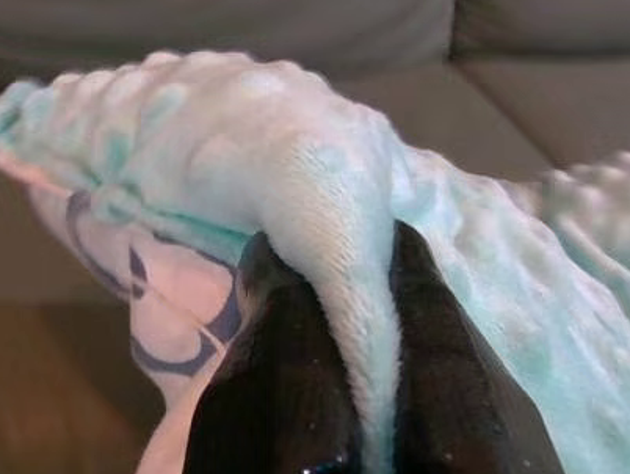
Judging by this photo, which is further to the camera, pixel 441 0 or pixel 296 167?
pixel 441 0

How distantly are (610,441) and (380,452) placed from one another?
0.189 feet

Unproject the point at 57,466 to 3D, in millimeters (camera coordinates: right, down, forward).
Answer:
(-112, 100, 277)

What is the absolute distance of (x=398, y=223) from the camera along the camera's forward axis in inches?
3.51

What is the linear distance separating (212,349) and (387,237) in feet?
0.242

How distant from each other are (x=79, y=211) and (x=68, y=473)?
6.64 inches

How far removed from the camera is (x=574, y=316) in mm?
126

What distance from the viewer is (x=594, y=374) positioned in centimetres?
11.4

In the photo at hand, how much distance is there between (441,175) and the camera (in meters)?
0.146

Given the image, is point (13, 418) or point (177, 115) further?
point (13, 418)

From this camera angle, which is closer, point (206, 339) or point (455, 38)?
point (206, 339)

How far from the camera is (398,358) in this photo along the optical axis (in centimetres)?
6.7

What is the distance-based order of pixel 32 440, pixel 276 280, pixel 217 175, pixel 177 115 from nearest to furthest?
pixel 276 280 < pixel 217 175 < pixel 177 115 < pixel 32 440

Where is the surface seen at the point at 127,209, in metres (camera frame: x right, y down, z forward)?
(-0.041, -0.006, 0.140)

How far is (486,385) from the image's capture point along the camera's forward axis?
64 mm

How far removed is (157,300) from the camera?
149 millimetres

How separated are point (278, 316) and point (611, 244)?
0.430ft

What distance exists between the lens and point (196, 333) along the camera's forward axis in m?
0.144

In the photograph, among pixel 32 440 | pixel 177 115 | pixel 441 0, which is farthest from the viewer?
pixel 441 0

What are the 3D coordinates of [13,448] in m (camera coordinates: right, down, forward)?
(-0.130, 0.091, 0.275)

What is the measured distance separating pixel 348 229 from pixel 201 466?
30mm

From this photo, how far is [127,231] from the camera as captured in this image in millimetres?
145

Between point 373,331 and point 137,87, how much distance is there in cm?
10.1
